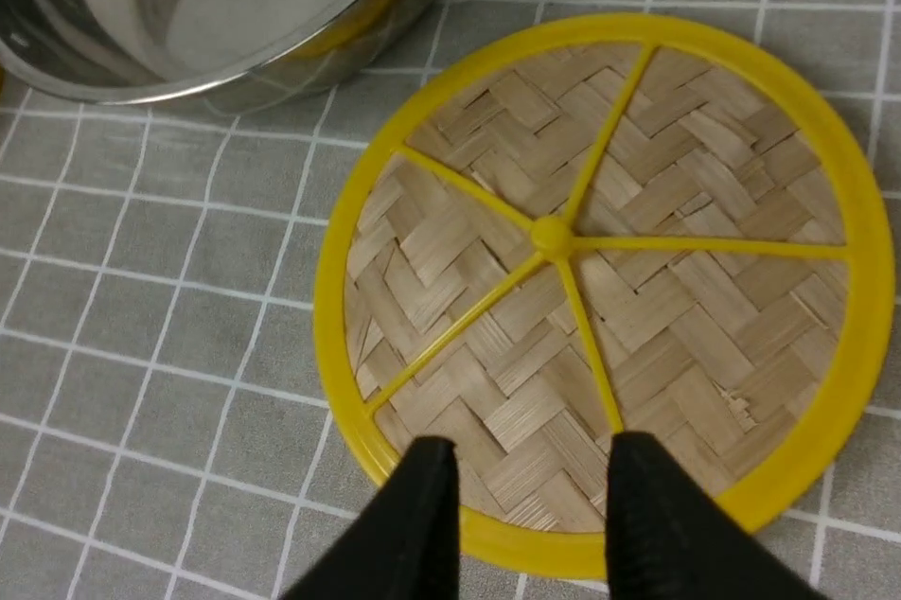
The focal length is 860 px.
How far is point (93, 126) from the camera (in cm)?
45.8
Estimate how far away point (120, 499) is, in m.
0.382
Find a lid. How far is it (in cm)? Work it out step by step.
Location: (680, 315)
Endpoints: (322, 379), (884, 205)
Size in pixels = √((884 − 322)² + (379 − 205)²) = 588 px
Actual size ≈ 22.3 cm
Depth = focal length × actual size ÷ size in pixels = 860 × 22.3 ÷ 588 = 32.6 cm
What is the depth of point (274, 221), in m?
0.402
